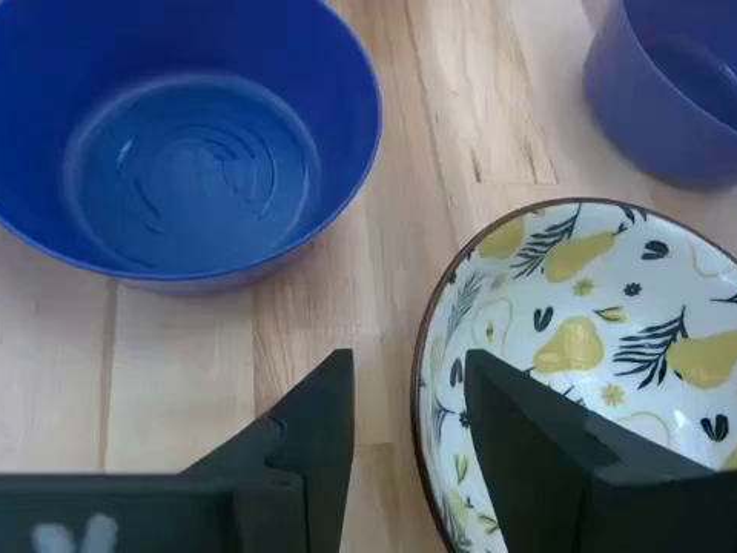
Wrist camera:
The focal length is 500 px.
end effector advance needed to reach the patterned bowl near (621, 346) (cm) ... 6.2
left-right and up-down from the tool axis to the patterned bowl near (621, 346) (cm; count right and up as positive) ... [8.1, -2.9]
